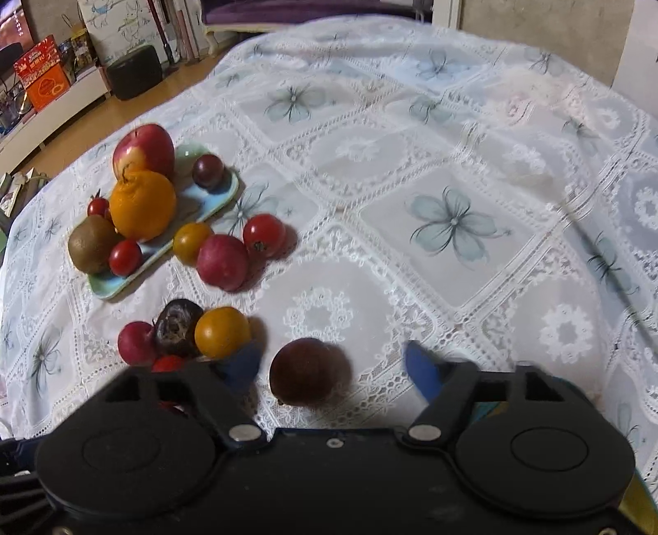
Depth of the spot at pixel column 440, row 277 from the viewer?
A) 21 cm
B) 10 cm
A
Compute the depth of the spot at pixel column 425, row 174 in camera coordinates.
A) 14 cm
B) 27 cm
B
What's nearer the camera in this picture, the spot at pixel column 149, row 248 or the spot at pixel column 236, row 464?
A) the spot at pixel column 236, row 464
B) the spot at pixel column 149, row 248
A
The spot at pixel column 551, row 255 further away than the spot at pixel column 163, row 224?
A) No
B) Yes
A
